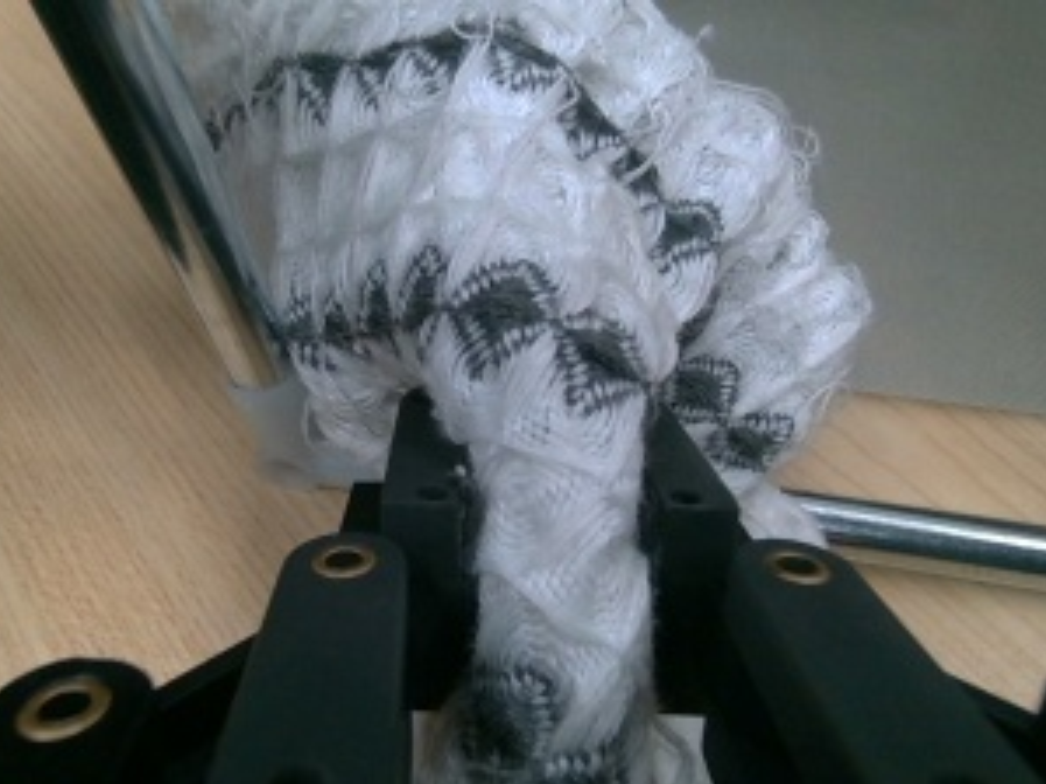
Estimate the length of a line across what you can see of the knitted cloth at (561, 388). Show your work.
Physical size ~ 7.1 cm
Edge pixels: (333, 458), (862, 297)
Apparent size = sqrt((862 - 333)**2 + (458 - 297)**2) = 553 px
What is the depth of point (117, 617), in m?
0.116
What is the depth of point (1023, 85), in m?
0.183
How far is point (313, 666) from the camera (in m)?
0.058
